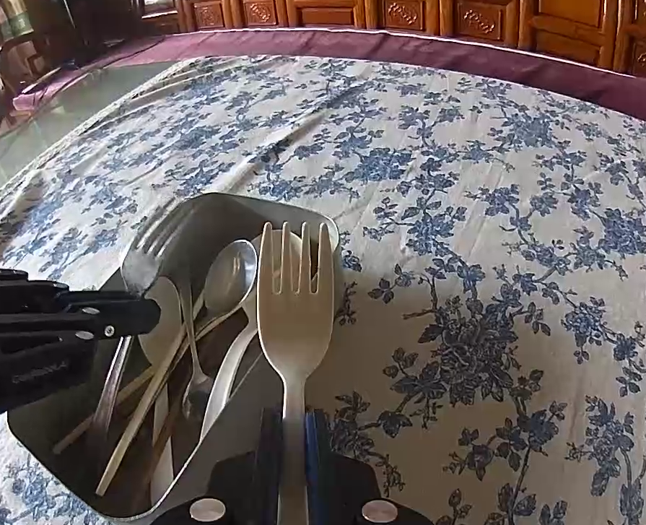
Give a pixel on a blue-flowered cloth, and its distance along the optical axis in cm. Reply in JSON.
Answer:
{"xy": [548, 297], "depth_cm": 27.9}

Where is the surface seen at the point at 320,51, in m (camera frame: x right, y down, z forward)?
(0.002, -0.534, 1.035)

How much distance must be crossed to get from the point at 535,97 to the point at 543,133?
11.3 centimetres

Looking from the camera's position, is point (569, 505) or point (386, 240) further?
point (386, 240)

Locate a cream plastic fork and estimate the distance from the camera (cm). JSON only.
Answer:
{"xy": [297, 312], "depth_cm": 14.0}

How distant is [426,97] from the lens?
51.8cm

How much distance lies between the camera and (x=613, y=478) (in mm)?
185

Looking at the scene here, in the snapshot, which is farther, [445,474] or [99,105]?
[99,105]

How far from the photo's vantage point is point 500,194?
36.4 cm

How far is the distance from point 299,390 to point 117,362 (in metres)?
0.172

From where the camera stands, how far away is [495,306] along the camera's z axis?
279mm

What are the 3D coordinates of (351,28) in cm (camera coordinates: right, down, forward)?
(9.3, -68.8, 117.5)

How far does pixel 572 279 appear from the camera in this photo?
0.289 meters

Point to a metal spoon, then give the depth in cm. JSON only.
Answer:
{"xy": [232, 272], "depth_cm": 28.6}

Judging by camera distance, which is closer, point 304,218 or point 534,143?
point 304,218

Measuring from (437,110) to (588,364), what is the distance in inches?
13.65

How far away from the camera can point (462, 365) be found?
251mm

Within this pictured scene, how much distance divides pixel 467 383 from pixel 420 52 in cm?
94.8

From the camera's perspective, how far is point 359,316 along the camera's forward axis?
0.933ft

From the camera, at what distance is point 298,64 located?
2.116ft
